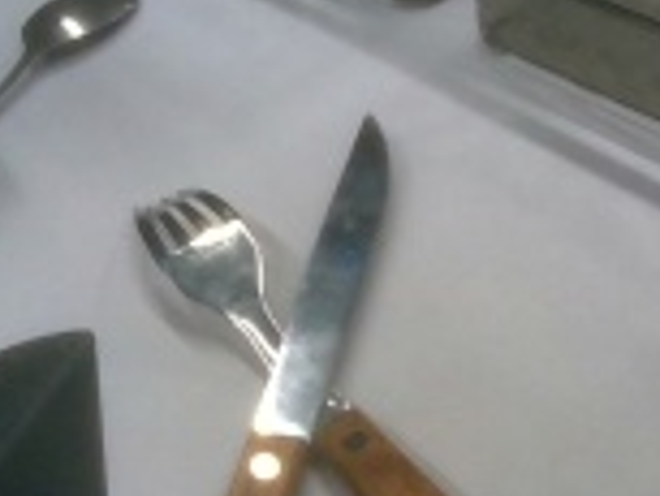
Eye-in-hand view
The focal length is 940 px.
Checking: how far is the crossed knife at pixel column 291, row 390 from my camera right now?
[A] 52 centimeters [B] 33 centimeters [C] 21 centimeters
[C]

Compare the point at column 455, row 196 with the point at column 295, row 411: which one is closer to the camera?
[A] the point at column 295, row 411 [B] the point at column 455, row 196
[A]

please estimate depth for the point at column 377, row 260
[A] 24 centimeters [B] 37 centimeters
[A]

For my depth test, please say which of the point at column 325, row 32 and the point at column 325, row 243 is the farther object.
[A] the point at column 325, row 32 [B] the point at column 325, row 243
[A]

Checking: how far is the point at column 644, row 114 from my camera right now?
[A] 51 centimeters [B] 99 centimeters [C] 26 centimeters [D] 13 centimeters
[C]

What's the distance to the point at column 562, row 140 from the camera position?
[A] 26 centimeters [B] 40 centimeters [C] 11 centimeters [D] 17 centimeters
[A]

